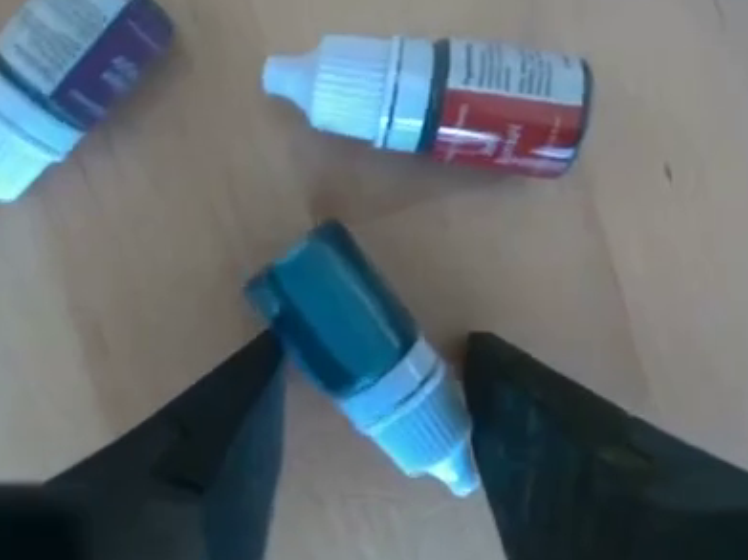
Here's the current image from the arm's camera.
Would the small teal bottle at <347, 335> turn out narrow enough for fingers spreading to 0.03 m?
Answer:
yes
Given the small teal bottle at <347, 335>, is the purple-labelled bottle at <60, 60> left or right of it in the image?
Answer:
left
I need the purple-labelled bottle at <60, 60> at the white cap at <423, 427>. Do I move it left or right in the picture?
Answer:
right
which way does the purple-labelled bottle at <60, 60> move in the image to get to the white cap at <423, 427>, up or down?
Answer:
down
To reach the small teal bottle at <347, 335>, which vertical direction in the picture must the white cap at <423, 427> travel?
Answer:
up
